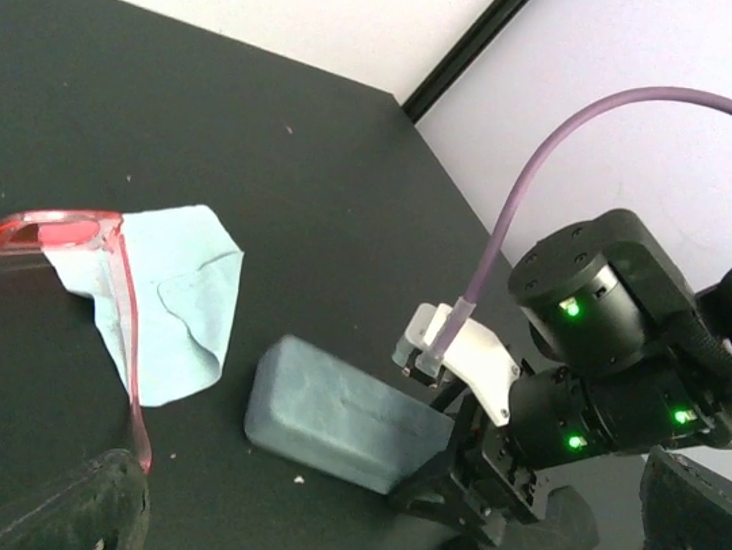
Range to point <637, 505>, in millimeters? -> 572 millimeters
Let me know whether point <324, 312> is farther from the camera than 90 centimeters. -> no
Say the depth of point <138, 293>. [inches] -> 13.4 inches
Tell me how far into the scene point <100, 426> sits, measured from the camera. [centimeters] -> 27.6 centimeters
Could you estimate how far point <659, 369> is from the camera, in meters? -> 0.249 meters
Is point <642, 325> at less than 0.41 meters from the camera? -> yes
